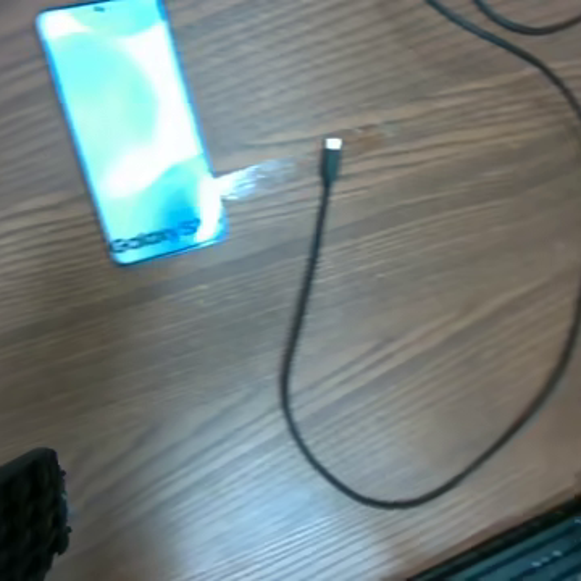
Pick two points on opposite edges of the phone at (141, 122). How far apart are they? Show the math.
Real size ≈ 7.5 cm
Edge pixels: (74, 143), (191, 107)
Size in the image = sqrt((191 - 74)^2 + (143 - 107)^2) = 122 px
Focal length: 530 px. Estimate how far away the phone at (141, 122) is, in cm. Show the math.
Depth = focal length * real size / size in the image = 530 * 7.5 / 122 = 32.6 cm
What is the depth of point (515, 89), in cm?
39.9
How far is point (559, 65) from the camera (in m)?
0.406
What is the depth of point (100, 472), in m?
0.358
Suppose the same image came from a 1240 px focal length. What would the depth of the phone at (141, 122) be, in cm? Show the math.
Depth = focal length * real size / size in the image = 1240 * 7.5 / 122 = 76.2 cm
